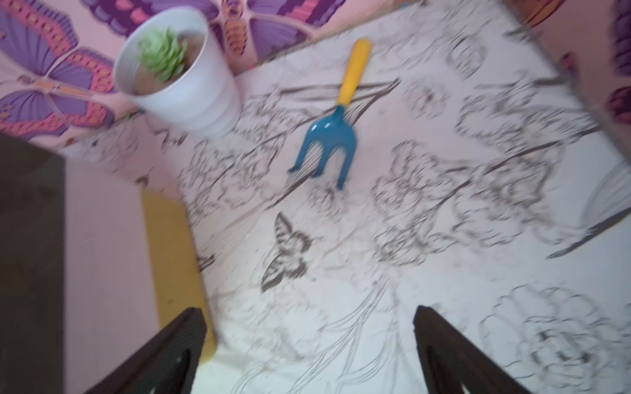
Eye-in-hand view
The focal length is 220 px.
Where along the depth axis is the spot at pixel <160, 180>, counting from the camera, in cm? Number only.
35.0

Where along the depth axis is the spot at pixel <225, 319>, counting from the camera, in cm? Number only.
26.6

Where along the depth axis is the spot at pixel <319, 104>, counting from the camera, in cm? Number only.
32.8

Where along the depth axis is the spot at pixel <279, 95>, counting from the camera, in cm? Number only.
34.9

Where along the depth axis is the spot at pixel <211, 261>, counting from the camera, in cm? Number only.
29.1

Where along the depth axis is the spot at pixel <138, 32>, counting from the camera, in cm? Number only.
28.2

